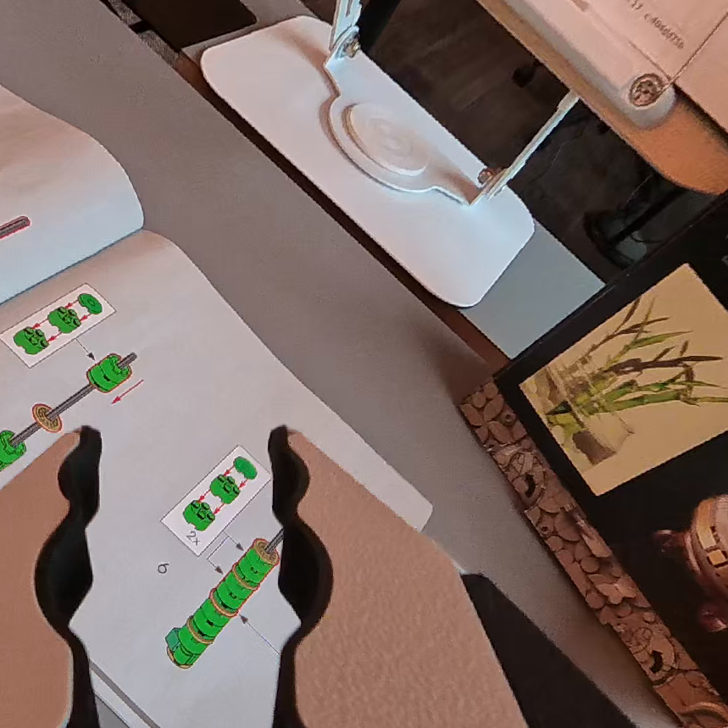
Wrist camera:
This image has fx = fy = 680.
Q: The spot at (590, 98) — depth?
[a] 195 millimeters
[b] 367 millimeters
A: [b]
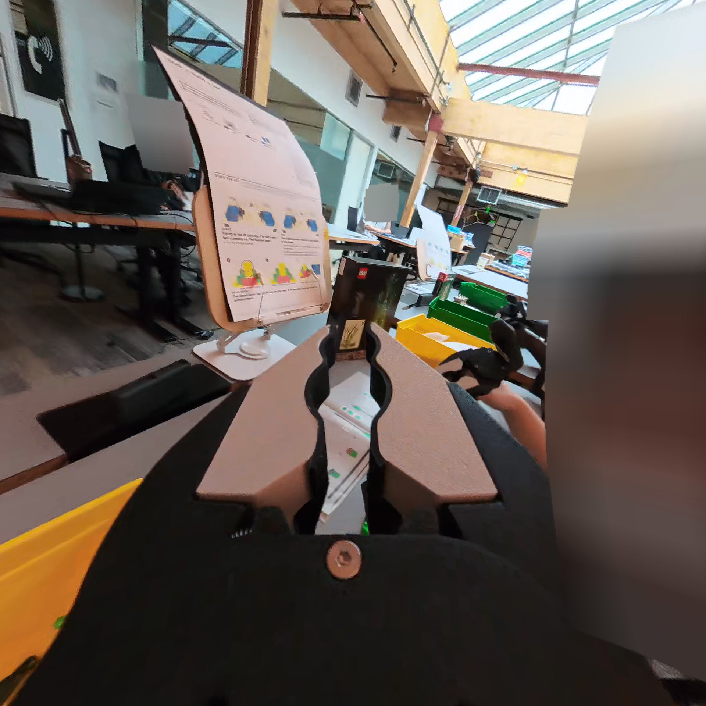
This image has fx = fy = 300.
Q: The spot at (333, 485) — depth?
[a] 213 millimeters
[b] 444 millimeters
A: [b]
